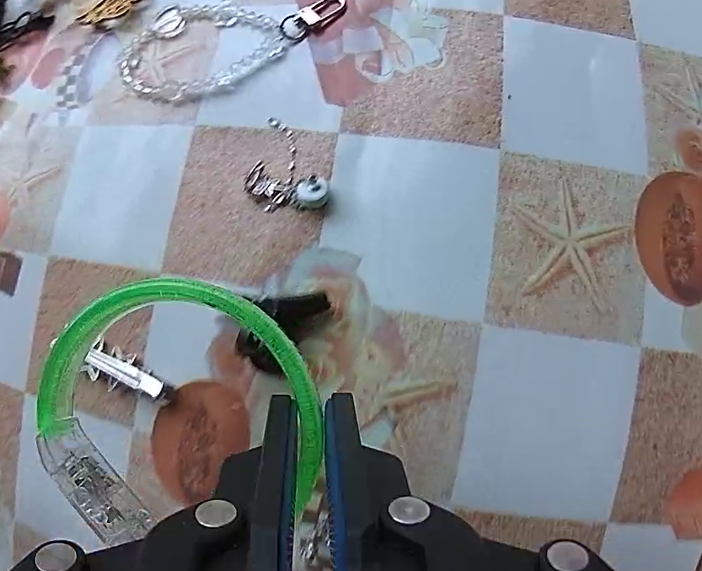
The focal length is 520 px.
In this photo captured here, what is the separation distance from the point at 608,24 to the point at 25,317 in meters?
0.301

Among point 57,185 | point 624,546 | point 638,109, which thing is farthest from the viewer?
point 57,185

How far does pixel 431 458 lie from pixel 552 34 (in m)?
0.180

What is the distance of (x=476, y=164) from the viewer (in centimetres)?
19.0

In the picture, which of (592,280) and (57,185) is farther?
(57,185)

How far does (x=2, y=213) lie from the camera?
222 mm

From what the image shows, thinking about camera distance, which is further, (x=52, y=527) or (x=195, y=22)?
(x=195, y=22)

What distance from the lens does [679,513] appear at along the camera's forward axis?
6.13 inches

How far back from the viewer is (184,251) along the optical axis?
0.663ft

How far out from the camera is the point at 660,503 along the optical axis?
0.158 m

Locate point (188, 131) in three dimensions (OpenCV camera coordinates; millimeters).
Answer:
(-70, -67, 211)

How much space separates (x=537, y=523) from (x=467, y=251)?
4.05 inches

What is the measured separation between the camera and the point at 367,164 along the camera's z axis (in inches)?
7.73

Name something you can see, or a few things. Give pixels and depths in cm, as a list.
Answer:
- silver spiked bar clip [126,373]: 18.9 cm
- white round charm [314,192]: 18.9 cm
- rose-gold clasp [327,11]: 21.1 cm

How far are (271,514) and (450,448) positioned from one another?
113mm

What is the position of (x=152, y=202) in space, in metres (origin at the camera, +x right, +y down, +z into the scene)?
(-0.084, -0.035, 0.208)

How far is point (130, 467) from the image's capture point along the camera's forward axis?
191 mm

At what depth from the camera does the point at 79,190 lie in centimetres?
21.6
